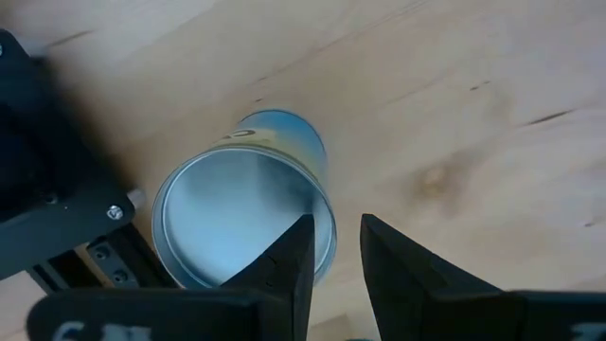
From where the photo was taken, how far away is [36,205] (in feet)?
0.614

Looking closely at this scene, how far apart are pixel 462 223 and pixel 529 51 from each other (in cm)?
12.0

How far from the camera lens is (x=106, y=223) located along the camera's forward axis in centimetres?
19.9

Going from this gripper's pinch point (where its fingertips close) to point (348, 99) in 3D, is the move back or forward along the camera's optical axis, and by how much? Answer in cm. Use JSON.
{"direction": "forward", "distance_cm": 8.5}

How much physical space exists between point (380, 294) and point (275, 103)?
14.2cm

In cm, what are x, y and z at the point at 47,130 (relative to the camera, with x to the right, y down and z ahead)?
(-15.1, -2.5, 17.7)

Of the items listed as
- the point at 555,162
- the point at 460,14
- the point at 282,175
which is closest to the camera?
the point at 282,175

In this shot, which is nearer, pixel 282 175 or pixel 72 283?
pixel 282 175

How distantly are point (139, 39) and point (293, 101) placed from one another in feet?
0.325

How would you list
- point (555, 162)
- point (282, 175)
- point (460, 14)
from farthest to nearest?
point (555, 162) > point (460, 14) > point (282, 175)

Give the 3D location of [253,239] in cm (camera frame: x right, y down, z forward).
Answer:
(-2.1, 2.7, 12.6)

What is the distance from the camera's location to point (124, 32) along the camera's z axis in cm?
18.2

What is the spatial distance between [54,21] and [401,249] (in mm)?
229

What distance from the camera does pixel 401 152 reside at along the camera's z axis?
8.13 inches

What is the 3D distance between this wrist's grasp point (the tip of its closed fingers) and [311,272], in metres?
0.026

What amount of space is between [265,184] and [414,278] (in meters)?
0.070

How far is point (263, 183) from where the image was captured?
0.390 feet

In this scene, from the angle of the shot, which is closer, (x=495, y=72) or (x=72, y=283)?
(x=495, y=72)

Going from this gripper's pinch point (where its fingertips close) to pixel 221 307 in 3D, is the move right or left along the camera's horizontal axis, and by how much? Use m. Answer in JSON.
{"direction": "left", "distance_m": 0.020}

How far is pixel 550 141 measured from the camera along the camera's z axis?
8.00 inches

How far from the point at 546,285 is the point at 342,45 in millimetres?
248

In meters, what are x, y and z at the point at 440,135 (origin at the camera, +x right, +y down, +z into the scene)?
(0.089, -0.025, 0.202)

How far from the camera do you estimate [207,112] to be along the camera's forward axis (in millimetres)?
198

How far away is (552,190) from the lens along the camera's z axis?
215mm

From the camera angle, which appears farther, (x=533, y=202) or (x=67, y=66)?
(x=533, y=202)

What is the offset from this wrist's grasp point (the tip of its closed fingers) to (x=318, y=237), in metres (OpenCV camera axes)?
(-0.005, 0.006, 0.010)

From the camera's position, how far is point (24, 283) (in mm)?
236
